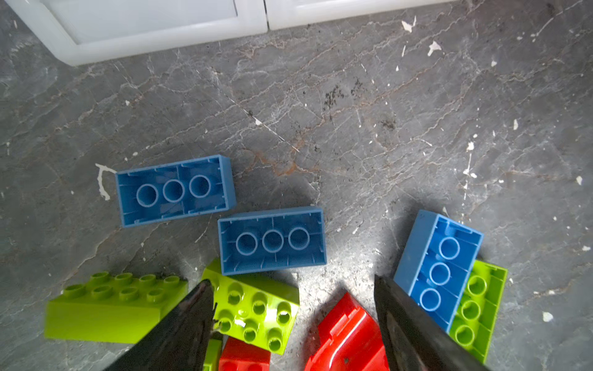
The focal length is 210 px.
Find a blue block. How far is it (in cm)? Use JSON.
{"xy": [184, 188], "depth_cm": 12.6}
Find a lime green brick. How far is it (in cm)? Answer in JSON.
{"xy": [110, 309], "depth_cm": 11.6}
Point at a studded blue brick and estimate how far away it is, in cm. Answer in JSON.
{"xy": [441, 249], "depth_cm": 13.6}
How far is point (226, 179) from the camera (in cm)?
12.8
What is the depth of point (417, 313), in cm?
7.1
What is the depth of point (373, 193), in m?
0.151
